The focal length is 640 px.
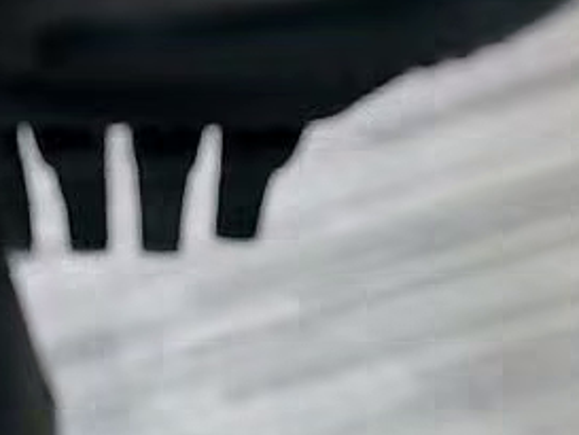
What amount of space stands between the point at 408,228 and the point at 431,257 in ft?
0.128

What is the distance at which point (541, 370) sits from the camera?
2.180ft

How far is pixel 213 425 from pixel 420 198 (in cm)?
32.5

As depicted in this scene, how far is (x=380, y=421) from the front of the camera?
64.4cm

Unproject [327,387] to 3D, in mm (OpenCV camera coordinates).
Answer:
(37, 172, 655)

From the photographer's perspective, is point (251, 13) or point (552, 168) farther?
point (552, 168)

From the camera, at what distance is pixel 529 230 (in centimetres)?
71.0

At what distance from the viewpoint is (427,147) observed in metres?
0.741

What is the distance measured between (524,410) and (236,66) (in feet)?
2.170

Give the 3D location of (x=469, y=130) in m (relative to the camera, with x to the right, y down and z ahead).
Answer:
(0.187, -0.091, 0.746)

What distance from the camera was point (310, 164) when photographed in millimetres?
737

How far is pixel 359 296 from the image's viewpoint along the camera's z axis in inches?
27.02

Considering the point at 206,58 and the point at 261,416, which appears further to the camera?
the point at 261,416

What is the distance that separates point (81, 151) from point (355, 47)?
50 millimetres

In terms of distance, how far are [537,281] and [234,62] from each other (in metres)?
0.683

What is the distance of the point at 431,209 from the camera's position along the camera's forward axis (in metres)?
0.718

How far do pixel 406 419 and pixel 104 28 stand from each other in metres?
0.642

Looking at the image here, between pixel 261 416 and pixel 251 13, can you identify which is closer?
pixel 251 13

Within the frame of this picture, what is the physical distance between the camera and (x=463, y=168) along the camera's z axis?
0.732m

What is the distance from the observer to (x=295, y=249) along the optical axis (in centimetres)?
70.5

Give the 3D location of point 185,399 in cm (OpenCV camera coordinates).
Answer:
(-10.8, 19.2, 65.1)
